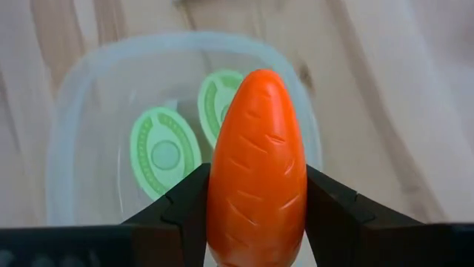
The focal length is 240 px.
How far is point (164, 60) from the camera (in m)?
0.206
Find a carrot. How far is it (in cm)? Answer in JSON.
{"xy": [257, 179], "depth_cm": 8.4}
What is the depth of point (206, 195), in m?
0.086
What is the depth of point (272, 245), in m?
0.085
